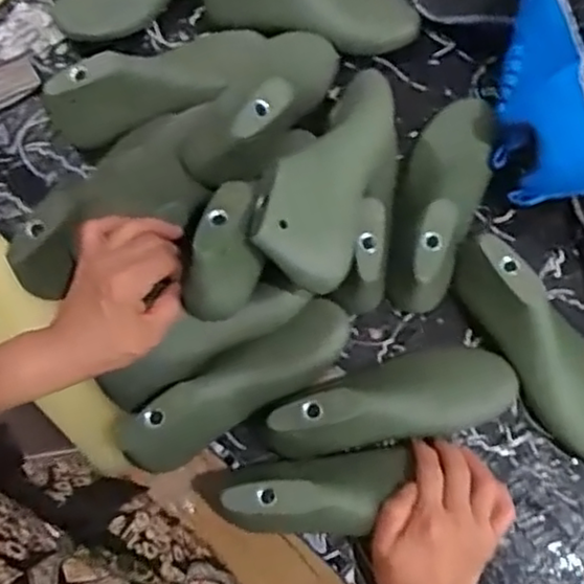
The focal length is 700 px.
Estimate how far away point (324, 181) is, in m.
0.542
